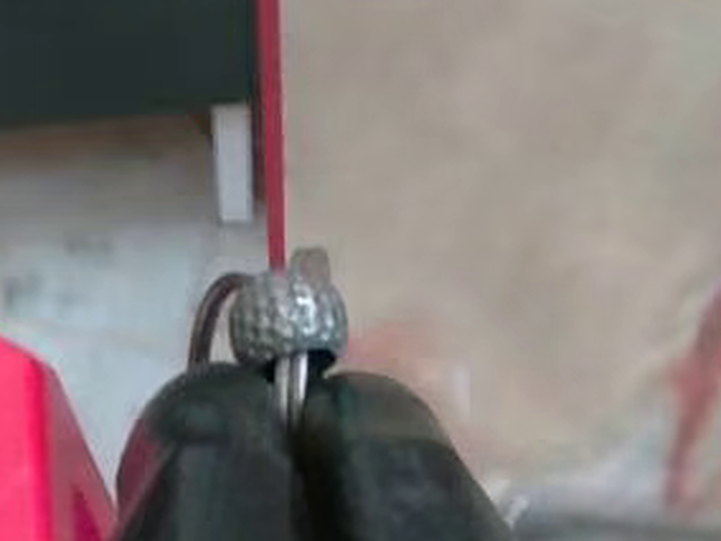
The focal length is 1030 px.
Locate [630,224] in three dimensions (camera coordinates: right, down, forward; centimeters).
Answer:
(7.0, -1.1, 28.3)

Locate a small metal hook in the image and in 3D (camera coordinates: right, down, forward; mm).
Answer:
(285, 316), at (-7, 4, 95)

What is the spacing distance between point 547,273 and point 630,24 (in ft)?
0.24

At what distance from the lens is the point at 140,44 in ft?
3.07

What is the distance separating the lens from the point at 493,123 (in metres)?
0.25

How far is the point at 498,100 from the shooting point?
0.24 m

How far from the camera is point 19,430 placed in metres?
0.42

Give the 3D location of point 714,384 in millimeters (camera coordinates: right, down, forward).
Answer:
(112, 38, 343)

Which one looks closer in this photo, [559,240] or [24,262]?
[559,240]

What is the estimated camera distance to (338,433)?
0.08 metres

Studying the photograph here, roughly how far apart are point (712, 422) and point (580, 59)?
167 mm

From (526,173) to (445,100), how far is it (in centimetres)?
3.4

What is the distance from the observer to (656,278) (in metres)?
0.30

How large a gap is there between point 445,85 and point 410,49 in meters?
0.01

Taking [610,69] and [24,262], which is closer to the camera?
[610,69]

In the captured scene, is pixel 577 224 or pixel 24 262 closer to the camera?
pixel 577 224

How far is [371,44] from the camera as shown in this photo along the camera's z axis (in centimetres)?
22.3

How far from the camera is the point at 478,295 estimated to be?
28.4cm
